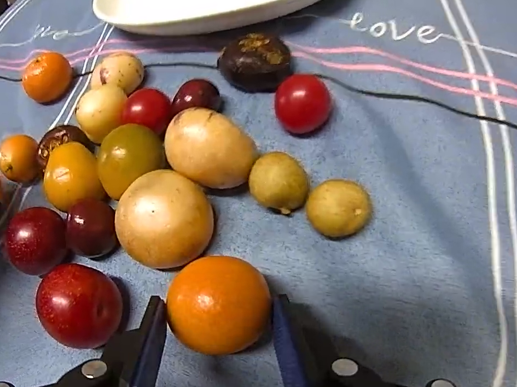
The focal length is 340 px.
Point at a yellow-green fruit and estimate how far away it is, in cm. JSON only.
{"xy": [278, 180], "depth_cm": 14.4}
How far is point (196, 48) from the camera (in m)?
0.228
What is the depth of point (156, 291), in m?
0.158
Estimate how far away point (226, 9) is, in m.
0.183
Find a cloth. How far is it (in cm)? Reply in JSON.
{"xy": [503, 268], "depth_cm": 11.4}
